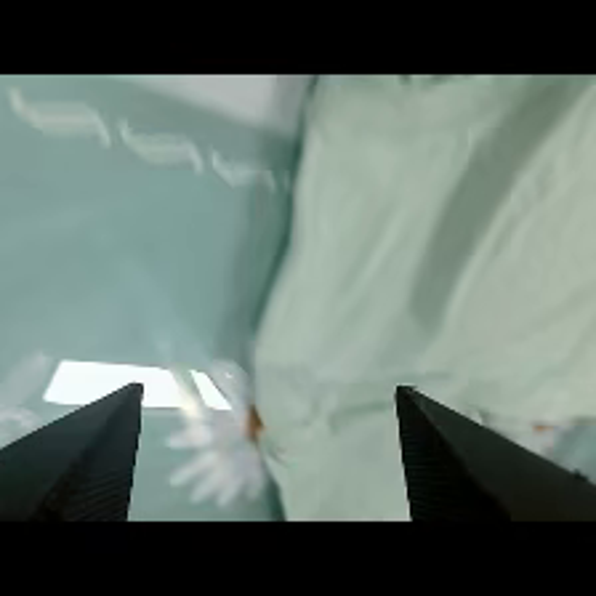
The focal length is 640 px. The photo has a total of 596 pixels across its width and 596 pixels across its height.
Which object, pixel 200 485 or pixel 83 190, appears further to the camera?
pixel 200 485

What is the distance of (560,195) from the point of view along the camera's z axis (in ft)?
1.214

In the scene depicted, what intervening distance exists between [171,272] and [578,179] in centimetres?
25.3

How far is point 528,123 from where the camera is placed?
32.3 centimetres

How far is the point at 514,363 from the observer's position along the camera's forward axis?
44.7 centimetres

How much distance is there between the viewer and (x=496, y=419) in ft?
1.571

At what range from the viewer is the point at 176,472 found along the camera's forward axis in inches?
12.45

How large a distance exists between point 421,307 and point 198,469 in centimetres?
14.9

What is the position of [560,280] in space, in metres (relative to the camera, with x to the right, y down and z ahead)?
(0.186, -0.018, 0.421)

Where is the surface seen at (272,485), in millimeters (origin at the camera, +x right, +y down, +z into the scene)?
(-3, 101, 363)

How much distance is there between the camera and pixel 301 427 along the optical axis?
1.137 ft

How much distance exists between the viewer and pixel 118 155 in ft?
0.737

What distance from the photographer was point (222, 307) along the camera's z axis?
0.277m

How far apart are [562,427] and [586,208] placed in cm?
24.3

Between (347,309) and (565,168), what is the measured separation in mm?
154

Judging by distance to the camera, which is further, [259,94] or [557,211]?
[557,211]

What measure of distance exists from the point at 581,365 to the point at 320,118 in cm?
35.9

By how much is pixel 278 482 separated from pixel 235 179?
7.38 inches

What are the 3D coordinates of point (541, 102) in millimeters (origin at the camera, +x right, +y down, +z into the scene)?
(132, -103, 320)

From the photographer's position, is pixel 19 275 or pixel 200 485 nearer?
pixel 19 275

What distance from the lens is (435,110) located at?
286mm
